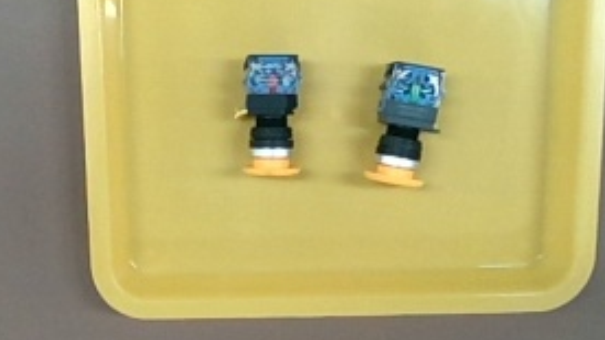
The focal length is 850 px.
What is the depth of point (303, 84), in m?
0.566
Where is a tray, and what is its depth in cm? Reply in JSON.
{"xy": [119, 126], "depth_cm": 56.7}
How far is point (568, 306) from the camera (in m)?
0.582
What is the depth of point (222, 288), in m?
0.578
